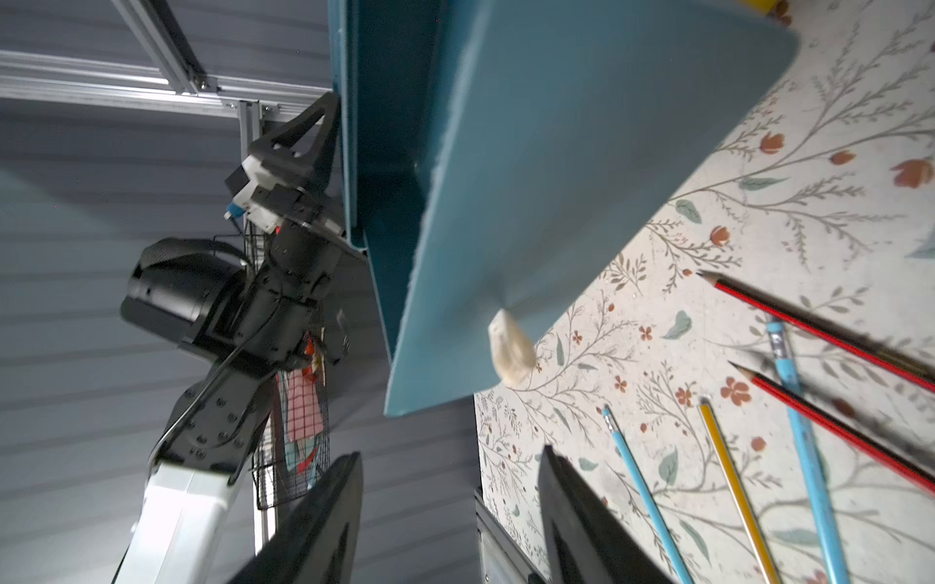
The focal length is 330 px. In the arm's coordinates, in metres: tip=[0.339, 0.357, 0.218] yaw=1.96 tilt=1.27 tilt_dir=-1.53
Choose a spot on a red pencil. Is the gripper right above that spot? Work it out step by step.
Red pencil: at (745, 293)
Spot straight below the gripper: (861, 382)
Error right in the image ≈ -0.049 m
Error up in the image ≈ 0.033 m
Image right, in the arm's axes = (cos(yaw), sin(yaw)) = (cos(1.96), sin(1.96)) = (-0.379, 0.925)
Image up, in the arm's axes = (-sin(yaw), cos(yaw)) = (-0.925, -0.379)
Move = error right · image right + error up · image up = -0.049 · (-0.379, 0.925) + 0.033 · (-0.925, -0.379) = (-0.012, -0.058) m
Target = tip + move = (0.339, 0.357) + (-0.012, -0.058) = (0.327, 0.299) m
Distance to move = √((-0.012)² + (-0.058)²) = 0.059 m
Lined up (within 0.02 m)? 0.059 ≥ 0.02, so no
